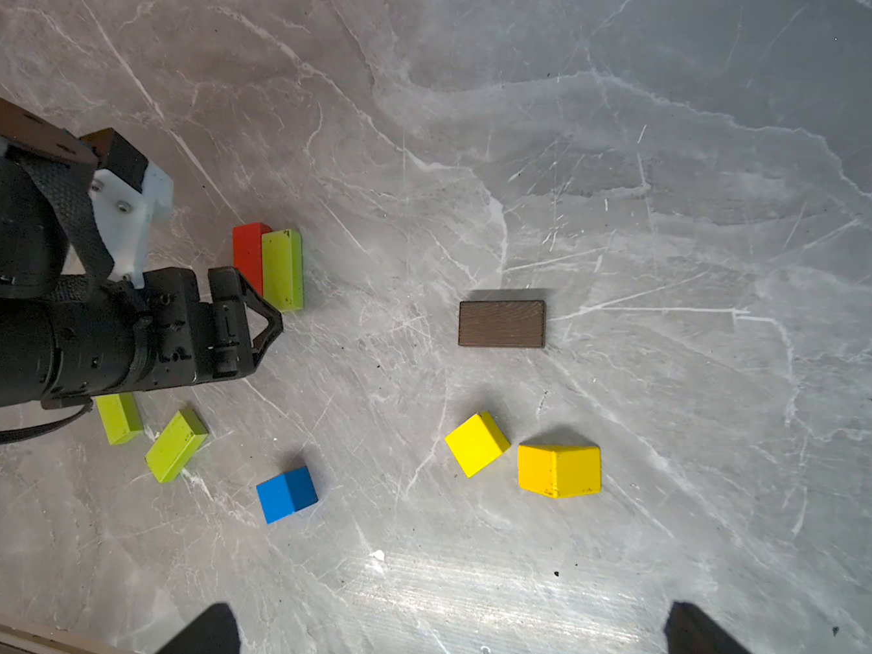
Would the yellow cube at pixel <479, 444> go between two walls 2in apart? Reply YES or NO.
YES
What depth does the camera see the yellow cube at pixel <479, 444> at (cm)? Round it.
Roughly 29cm.
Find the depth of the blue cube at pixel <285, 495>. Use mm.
336mm, roughly.
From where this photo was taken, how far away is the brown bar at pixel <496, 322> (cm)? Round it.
The camera is 30cm from the brown bar at pixel <496, 322>.
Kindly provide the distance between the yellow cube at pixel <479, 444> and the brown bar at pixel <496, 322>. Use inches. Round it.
3in or so.
